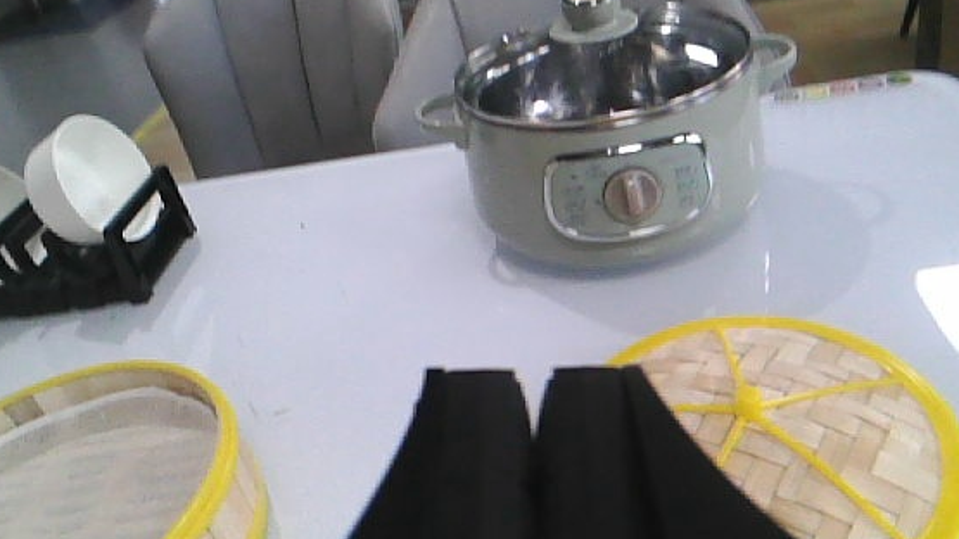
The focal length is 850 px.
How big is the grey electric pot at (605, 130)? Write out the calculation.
Physical size ≈ 24.6 cm
Edges: (454, 87), (758, 173)
Size in the image = √((758 − 454)² + (173 − 87)²) = 316 px
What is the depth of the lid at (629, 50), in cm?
68.2
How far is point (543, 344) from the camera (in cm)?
61.1
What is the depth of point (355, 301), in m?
0.699
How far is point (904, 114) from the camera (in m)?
0.814
